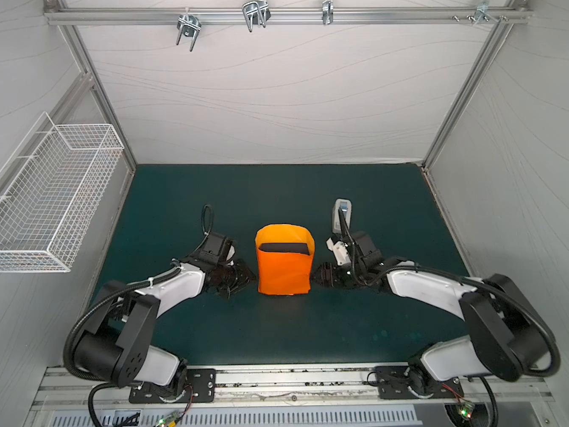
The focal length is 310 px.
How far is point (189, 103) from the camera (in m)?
1.052
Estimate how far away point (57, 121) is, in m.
0.793
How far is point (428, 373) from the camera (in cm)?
64.7
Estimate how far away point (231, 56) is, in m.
0.930
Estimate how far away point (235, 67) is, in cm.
96.5
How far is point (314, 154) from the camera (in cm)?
124.0
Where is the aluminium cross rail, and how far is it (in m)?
(504, 14), 0.808 m
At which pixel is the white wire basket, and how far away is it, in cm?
(39, 210), 70.3 cm
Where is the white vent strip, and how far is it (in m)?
(378, 416), 0.717 m
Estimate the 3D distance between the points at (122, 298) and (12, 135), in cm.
48.6
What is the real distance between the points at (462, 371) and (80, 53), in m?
1.205
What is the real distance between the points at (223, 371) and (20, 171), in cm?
66.4
